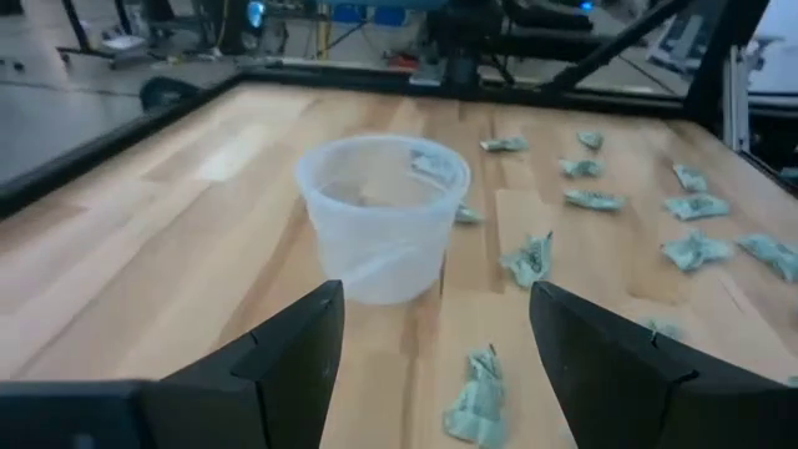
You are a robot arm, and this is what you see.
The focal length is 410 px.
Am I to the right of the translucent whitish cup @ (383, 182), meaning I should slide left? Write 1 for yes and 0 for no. 1
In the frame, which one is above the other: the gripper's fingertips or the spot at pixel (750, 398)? the gripper's fingertips
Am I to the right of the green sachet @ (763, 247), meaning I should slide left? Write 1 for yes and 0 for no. 0
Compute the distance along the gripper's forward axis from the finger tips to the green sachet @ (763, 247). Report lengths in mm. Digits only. 203
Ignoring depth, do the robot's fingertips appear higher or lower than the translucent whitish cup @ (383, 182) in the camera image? lower
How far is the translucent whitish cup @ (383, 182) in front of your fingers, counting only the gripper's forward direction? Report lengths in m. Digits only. 0.19
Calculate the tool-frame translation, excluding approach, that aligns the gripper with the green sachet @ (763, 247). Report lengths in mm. right: 281, down: 69
